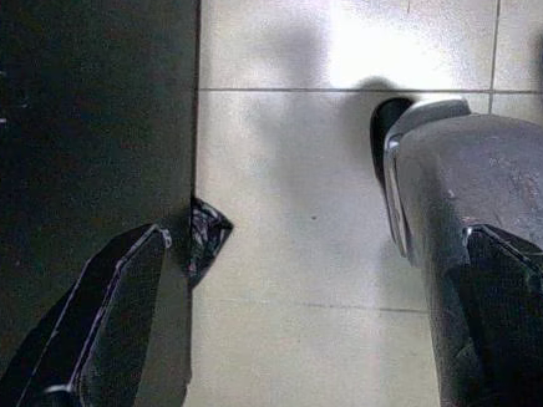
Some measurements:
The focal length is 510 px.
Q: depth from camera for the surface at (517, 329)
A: 3.5 inches
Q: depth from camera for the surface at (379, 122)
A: 23.7 inches
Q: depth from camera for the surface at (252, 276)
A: 27.3 inches
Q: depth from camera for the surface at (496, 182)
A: 6.1 inches
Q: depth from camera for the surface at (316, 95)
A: 24.3 inches
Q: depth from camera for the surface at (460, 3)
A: 22.3 inches
